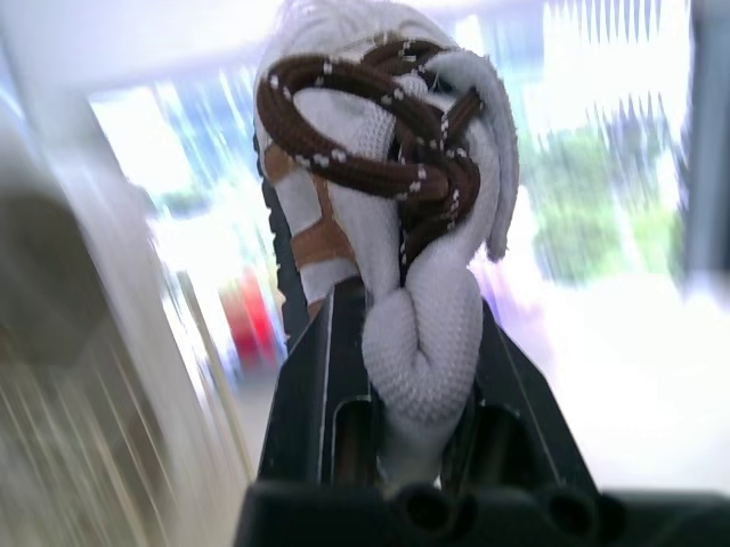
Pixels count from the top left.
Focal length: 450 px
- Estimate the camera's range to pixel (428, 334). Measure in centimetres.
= 6.3
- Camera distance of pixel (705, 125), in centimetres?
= 81.6
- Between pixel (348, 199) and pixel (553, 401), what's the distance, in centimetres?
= 4.1
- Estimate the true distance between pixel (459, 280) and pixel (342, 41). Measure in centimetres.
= 6.9
